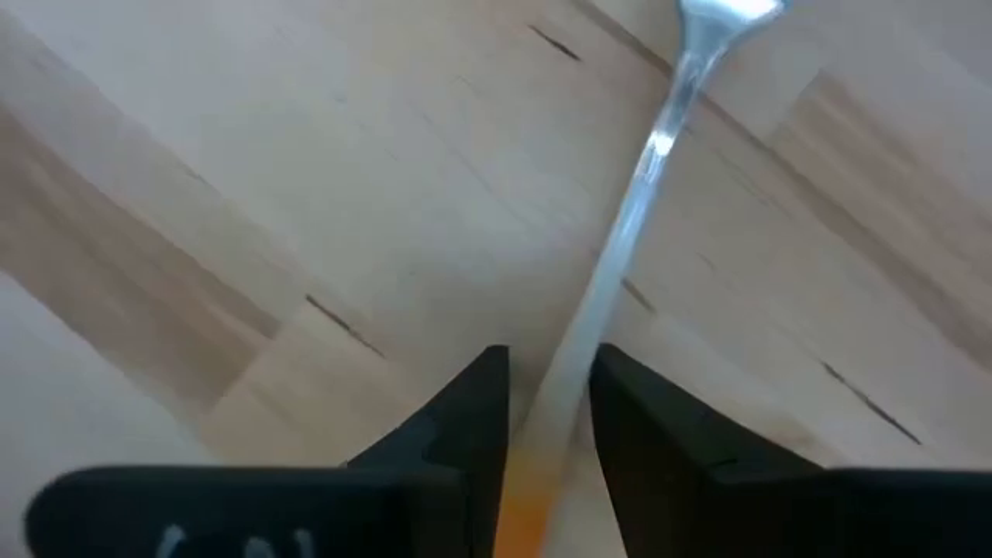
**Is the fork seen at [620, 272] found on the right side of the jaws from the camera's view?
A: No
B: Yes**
B

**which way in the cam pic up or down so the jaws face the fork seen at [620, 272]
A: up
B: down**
A

